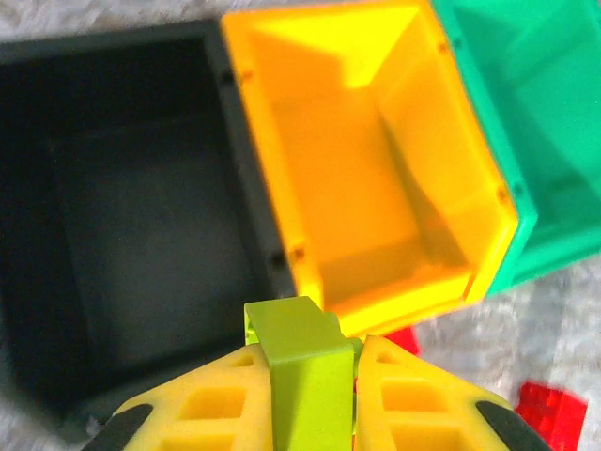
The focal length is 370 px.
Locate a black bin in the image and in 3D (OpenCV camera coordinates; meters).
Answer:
(122, 188), at (-0.113, -0.023, 0.227)

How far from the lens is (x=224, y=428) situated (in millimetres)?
57

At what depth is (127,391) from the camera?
0.171 meters

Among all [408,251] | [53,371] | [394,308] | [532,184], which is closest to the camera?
[53,371]

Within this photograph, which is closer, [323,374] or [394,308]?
[323,374]

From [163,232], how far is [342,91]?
15.9 centimetres

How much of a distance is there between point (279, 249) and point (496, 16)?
0.705 feet

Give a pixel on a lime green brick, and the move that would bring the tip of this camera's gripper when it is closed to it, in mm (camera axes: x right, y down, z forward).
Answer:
[300, 357], offset (-2, -10, -23)

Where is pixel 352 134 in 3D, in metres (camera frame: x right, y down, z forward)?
(0.034, -0.065, 0.264)

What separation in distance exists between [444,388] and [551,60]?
293mm

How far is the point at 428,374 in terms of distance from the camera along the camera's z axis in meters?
0.071

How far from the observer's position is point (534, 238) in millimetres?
254

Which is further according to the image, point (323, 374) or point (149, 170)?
point (149, 170)

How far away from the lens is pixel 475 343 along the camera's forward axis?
0.848ft

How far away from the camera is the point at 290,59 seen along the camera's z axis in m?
0.215

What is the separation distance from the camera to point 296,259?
0.534 feet

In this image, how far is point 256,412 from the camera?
0.060m

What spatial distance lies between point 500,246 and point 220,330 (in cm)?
16.8

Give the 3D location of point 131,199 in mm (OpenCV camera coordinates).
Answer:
(-107, -16, 226)
